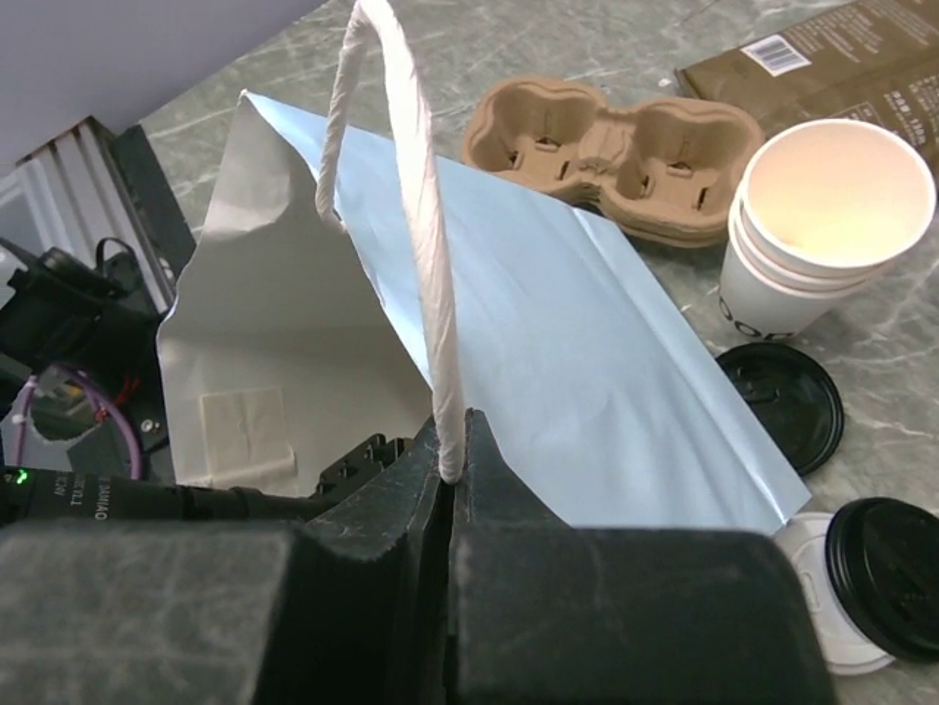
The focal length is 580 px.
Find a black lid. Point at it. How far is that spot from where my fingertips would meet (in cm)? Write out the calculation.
Where the fingertips would meet: pixel (460, 421), depth: about 14.9 cm
Black lid: pixel (794, 397), depth: about 38.5 cm
Forward = object depth - fingertip depth = 38.5 - 14.9 = 23.6 cm
Right of the fingertips: about 21.6 cm
Down from the fingertips: about 1.4 cm
Total distance = sqrt(forward^2 + right^2 + down^2) = sqrt(23.6^2 + 21.6^2 + 1.4^2) = 32.0 cm
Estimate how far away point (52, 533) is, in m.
0.034
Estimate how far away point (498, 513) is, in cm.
8.1
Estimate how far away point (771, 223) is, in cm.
30.4
